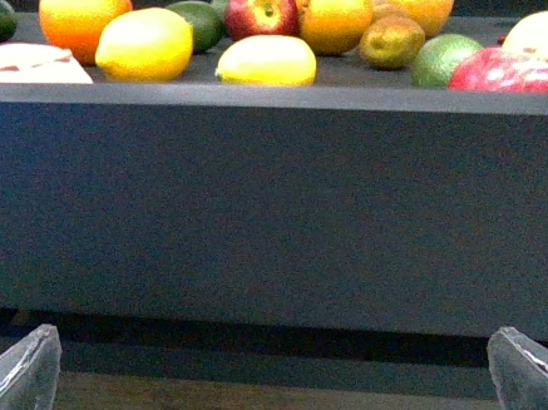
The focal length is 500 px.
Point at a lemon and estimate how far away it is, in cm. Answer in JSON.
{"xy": [266, 59], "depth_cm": 40.3}
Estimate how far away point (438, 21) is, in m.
0.598
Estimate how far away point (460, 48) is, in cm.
39.2
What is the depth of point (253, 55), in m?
0.404
